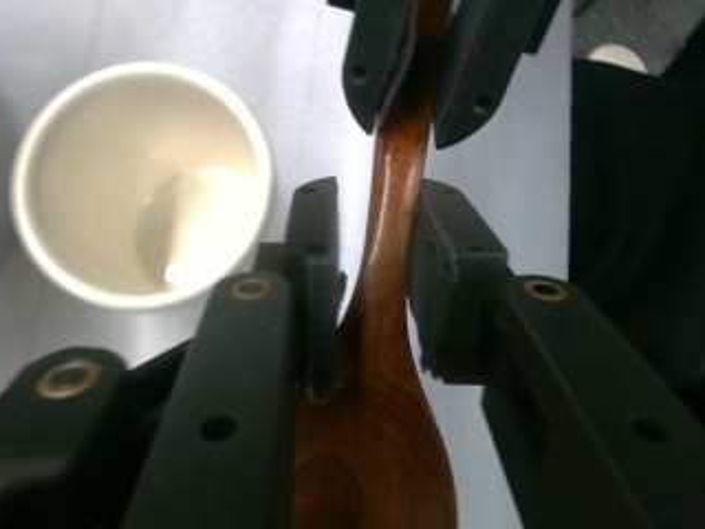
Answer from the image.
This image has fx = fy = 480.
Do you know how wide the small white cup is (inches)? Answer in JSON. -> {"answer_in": 2.4}
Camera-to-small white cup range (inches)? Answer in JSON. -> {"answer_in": 6.4}
